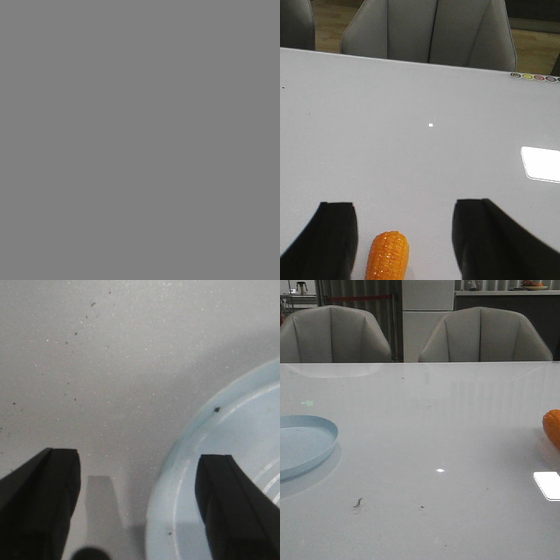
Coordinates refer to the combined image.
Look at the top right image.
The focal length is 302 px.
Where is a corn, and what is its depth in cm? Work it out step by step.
Position in the image: (386, 261)
Endpoints: (367, 260), (406, 268)
Span in pixels = sqrt((406 - 367)^2 + (268 - 260)^2) = 40 px
True span ≈ 4.3 cm
Distance = focal length * true span / span in pixels = 302 * 4.3 / 40 = 32.5 cm
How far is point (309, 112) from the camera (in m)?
0.582
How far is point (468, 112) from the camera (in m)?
0.614
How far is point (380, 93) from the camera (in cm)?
65.0
